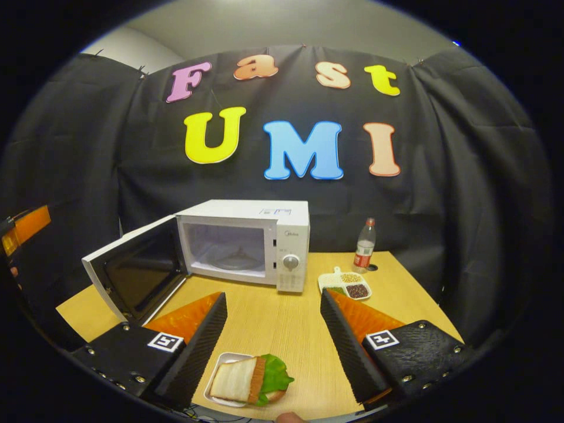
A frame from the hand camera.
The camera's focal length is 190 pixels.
Prompt: Along the viewing direction, how far away is the bottle located at (363,245)?
[a] 8.3 in [b] 14.0 in [c] 40.1 in [d] 23.7 in
Response: [d]

Prompt: does the spot at pixel (414,236) exceed 10 in in distance from the camera
[a] Yes [b] No
Response: [a]

Prompt: So how far away from us is the sectioned snack dish located at (345,283) in this picture?
[a] 21.0 in [b] 41.5 in
Response: [a]

Prompt: Distance between the sectioned snack dish located at (345,283) and the bottle located at (363,245) please
[a] 6.3 in [b] 3.1 in [c] 1.5 in
Response: [a]

Prompt: distance camera the spot at pixel (316,97)
[a] 16.1 in [b] 51.6 in [c] 9.0 in [d] 28.8 in
Response: [d]

Prompt: The spot at pixel (267,187) — depth?
[a] 54.8 in [b] 160.9 in [c] 93.9 in [d] 32.0 in
Response: [d]

Prompt: So is the spot at pixel (111,214) further from the camera than 65 in, would you say?
[a] Yes [b] No
Response: [b]

